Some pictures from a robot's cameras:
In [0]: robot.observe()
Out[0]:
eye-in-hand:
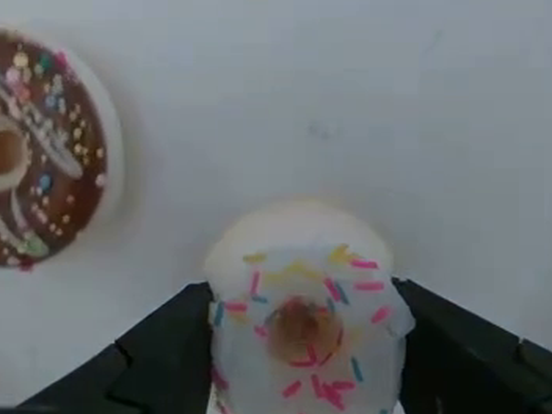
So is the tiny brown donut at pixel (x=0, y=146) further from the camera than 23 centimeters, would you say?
nope

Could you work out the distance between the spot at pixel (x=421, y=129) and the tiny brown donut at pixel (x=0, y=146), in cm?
The vector from the spot at pixel (x=421, y=129) to the tiny brown donut at pixel (x=0, y=146) has a length of 8.2 centimeters.

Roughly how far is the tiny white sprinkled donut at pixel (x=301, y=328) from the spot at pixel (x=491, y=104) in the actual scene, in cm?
Taking depth into account, the tiny white sprinkled donut at pixel (x=301, y=328) and the spot at pixel (x=491, y=104) are 5.6 centimeters apart.

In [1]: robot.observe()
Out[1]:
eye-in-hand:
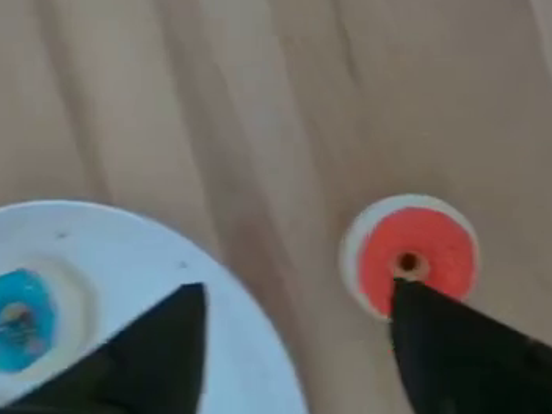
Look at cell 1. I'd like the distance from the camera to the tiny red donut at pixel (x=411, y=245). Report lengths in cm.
In camera coordinates, the tiny red donut at pixel (x=411, y=245) has a depth of 19.1 centimeters.

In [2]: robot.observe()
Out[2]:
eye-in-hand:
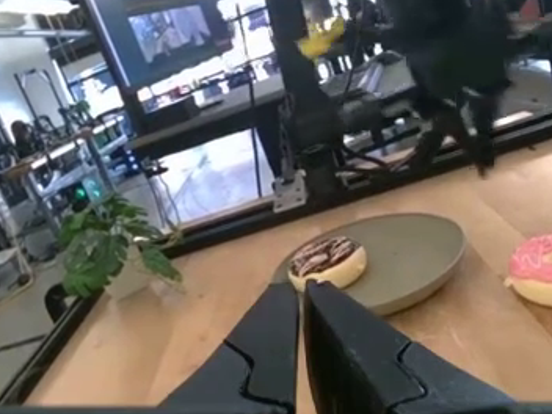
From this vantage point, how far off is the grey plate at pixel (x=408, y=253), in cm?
From the lens, the grey plate at pixel (x=408, y=253) is about 52.8 centimeters away.

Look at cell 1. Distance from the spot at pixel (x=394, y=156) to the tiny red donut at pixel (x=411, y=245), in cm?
Straight-line distance, the tiny red donut at pixel (x=411, y=245) to the spot at pixel (x=394, y=156): 3.9 centimeters.

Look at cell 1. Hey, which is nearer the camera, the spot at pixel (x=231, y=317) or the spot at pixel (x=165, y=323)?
In the comparison between the spot at pixel (x=231, y=317) and the spot at pixel (x=165, y=323), the closer to the camera is the spot at pixel (x=165, y=323).

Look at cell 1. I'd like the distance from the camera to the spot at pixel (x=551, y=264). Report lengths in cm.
The camera is separated from the spot at pixel (x=551, y=264) by 20.8 centimeters.

